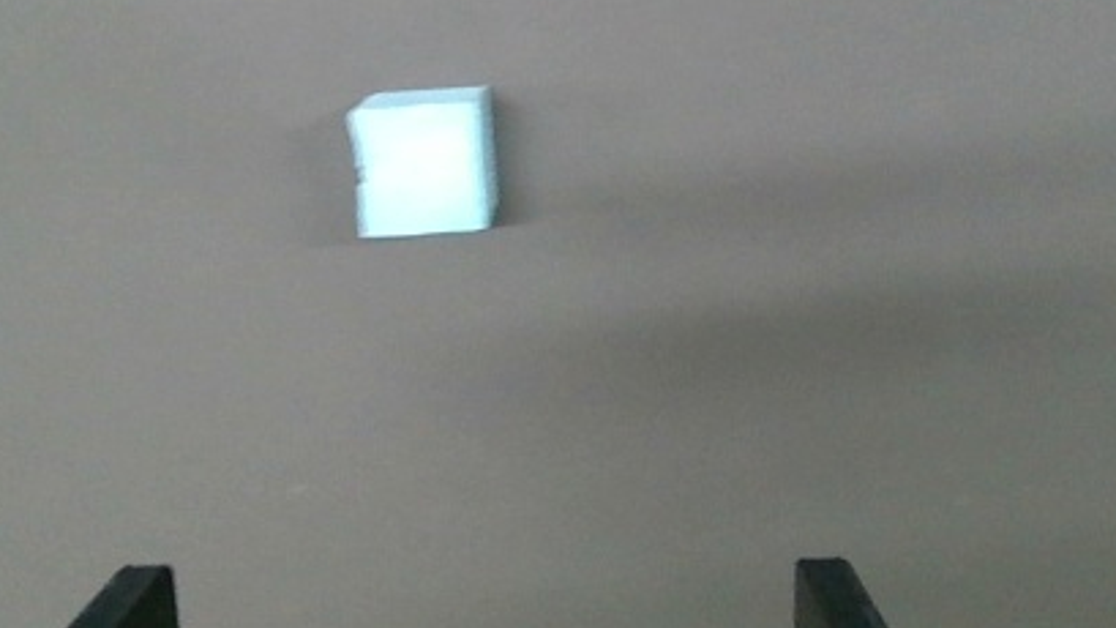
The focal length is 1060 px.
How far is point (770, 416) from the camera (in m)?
0.599
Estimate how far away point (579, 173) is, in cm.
56.2
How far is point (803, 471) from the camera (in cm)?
60.8
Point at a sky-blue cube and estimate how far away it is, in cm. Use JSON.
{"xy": [424, 143], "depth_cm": 49.7}
